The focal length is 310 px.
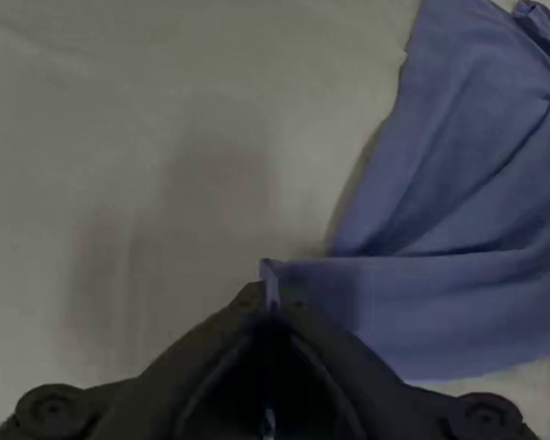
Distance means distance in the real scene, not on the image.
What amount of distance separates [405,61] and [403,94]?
34 millimetres

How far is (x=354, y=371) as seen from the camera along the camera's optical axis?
0.07 meters

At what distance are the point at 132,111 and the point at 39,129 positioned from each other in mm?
57

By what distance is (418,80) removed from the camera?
184mm

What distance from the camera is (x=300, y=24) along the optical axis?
0.18 meters

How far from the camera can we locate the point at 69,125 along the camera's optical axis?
0.447ft

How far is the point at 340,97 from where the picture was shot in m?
0.16

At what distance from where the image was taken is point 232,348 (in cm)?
7.9

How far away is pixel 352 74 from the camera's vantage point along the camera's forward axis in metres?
0.17

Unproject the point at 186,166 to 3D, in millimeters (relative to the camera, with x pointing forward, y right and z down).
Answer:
(140, -41, -24)

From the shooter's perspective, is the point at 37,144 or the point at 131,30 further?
the point at 131,30

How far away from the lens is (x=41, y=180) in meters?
0.12

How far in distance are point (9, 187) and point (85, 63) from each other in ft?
0.29

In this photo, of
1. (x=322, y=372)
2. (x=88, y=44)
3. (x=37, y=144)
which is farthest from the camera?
(x=88, y=44)

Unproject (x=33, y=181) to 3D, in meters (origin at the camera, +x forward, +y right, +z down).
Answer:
(0.124, -0.121, -0.013)

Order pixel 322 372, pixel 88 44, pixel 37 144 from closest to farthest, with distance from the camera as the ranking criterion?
1. pixel 322 372
2. pixel 37 144
3. pixel 88 44

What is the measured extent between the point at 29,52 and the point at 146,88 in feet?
0.35

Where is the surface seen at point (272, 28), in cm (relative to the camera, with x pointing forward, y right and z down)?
(17.7, -0.1, -12.5)

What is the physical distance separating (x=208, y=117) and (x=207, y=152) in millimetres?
20

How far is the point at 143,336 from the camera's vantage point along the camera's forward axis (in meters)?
0.12

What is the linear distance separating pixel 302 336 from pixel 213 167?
8.9 centimetres

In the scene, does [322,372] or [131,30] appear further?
[131,30]
